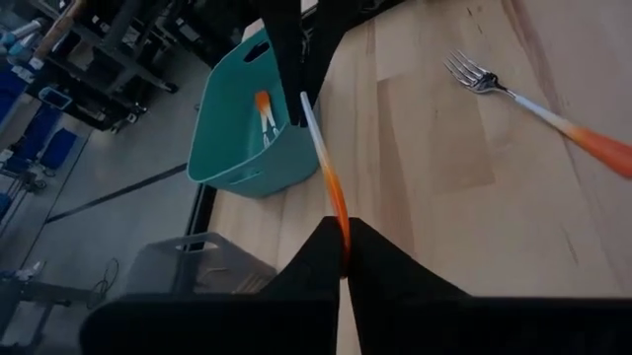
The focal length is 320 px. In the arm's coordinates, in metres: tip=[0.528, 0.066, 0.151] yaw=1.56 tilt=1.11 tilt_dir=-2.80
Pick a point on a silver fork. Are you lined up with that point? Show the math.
Silver fork: pixel (610, 151)
Going straight down, the gripper lands at: (465, 323)
Error right in the image ≈ 0.115 m
Error up in the image ≈ 0.084 m
Image right, in the arm's axes = (cos(yaw), sin(yaw)) = (cos(1.56), sin(1.56)) = (0.011, 1.000)
Image up, in the arm's axes = (-sin(yaw), cos(yaw)) = (-1.000, 0.011)
Move = error right * image right + error up * image up = 0.115 * (0.011, 1.000) + 0.084 * (-1.000, 0.011) = (-0.083, 0.116) m
New position = tip + move = (0.528, 0.066) + (-0.083, 0.116) = (0.445, 0.182) m
Distance to move = sqrt((-0.083)^2 + 0.116^2) = 0.143 m
Lined up (within 0.02 m)? 0.143 >= 0.02, so no
